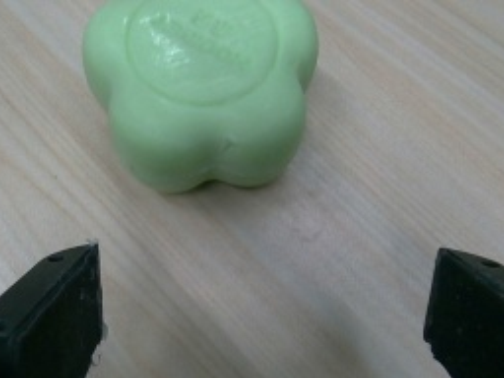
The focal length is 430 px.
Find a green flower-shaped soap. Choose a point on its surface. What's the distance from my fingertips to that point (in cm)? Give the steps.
Where the fingertips would meet: at (255, 260), depth: about 11.2 cm
Green flower-shaped soap: at (199, 63), depth: about 10.8 cm
Forward = object depth - fingertip depth = 10.8 - 11.2 = -0.4 cm
Right of the fingertips: about -1.4 cm
Down from the fingertips: about -5.0 cm
Straight-line distance = sqrt(forward^2 + right^2 + down^2) = sqrt((-0.4)^2 + (-1.4)^2 + (-5.0)^2) = 5.2 cm
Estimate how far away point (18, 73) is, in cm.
14.5
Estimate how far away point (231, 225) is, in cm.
13.4
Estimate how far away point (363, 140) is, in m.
0.143
